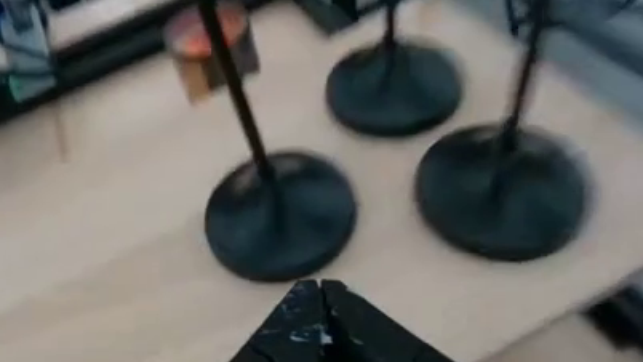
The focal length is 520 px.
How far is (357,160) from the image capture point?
0.250 metres

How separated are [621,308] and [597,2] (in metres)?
1.785

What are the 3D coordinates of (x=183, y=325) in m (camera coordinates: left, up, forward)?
(0.057, -0.059, 0.204)

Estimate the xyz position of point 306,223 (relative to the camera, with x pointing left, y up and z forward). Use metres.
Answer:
(0.007, -0.018, 0.215)

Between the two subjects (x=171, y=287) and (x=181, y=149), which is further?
(x=181, y=149)

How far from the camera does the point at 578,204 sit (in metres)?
0.210

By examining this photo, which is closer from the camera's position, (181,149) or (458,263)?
(458,263)

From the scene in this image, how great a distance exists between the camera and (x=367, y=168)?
24.7 centimetres

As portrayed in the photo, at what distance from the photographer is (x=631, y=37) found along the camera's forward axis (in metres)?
1.818

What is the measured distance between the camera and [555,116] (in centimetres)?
25.3

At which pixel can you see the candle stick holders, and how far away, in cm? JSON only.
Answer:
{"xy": [279, 220], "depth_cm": 21.5}

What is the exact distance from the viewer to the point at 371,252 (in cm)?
21.7

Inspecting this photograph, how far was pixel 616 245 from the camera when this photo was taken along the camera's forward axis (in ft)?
0.677

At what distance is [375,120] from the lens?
25.6 centimetres

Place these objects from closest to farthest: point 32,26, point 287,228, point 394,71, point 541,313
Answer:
point 541,313 < point 287,228 < point 394,71 < point 32,26

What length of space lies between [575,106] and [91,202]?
24.0 cm

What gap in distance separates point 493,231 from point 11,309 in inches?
8.30

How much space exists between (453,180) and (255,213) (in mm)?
84
